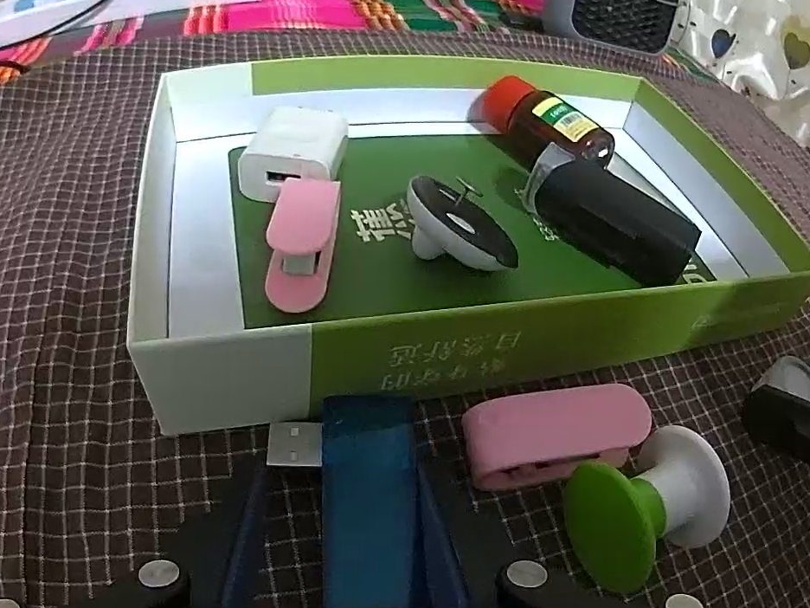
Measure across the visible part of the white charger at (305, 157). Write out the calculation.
Physical span ≈ 3.3 cm
Edge pixels: (245, 149), (340, 162)
Span in pixels = sqrt((340 - 245)^2 + (162 - 149)^2) = 96 px
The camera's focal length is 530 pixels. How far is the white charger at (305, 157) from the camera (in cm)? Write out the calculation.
Depth = focal length * physical span / span in pixels = 530 * 3.3 / 96 = 18.2 cm
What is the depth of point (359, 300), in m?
0.160
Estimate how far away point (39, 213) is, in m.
0.179
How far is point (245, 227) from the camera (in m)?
0.179
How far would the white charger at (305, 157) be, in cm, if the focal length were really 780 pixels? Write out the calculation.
Depth = focal length * physical span / span in pixels = 780 * 3.3 / 96 = 26.8 cm
